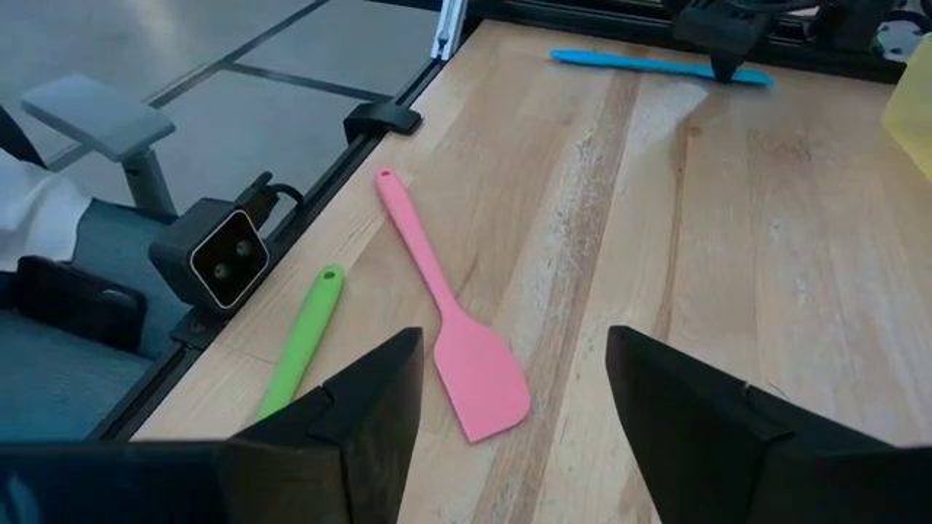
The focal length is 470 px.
<question>From the camera's view, does putting your hand on the right side of the blue spatula seen at 593,58 and pushing move the blue spatula seen at 593,58 toward the green spoon seen at 322,297?</question>
<answer>yes</answer>
<question>With col = 1 - int(2 * x / width), which index would the green spoon seen at 322,297 get, column 1 or column 0?</question>
<answer>column 1</answer>
<question>If the gripper must move toward the blue spatula seen at 593,58, should it shift right or left in the camera image?</question>
<answer>right</answer>
<question>Turn the image a quarter turn counterclockwise. Which of the pink spatula seen at 474,358 or the blue spatula seen at 593,58 would then be further left?</question>
<answer>the blue spatula</answer>
